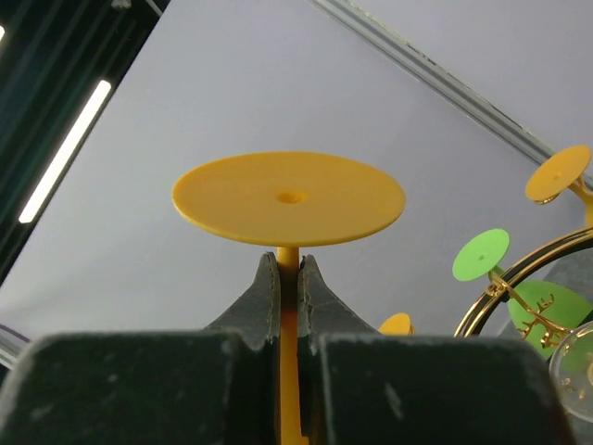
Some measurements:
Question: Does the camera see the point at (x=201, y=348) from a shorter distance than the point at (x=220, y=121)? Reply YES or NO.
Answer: YES

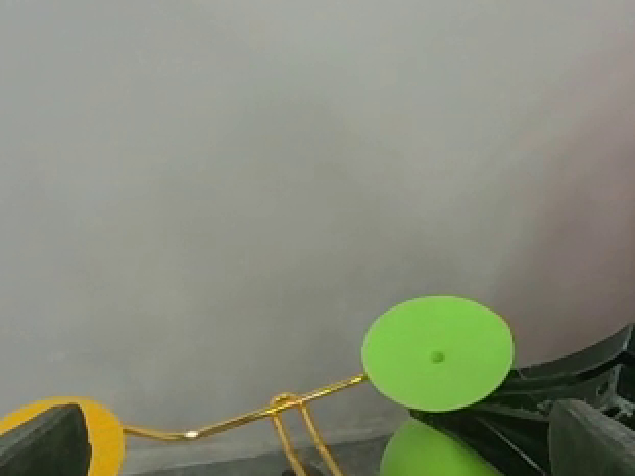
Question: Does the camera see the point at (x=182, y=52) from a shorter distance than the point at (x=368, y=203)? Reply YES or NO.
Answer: YES

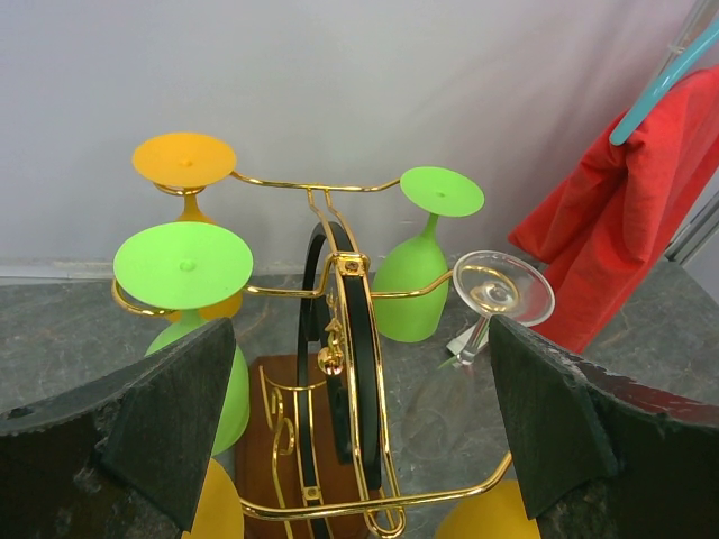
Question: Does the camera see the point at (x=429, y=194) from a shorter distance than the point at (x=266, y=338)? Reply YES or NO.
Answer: YES

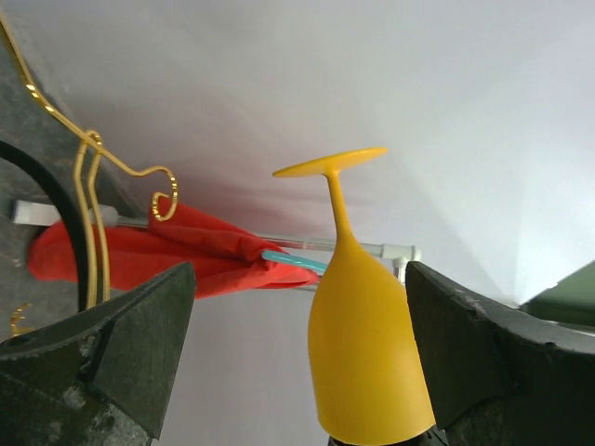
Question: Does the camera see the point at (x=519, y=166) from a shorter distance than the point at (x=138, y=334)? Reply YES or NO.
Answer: NO

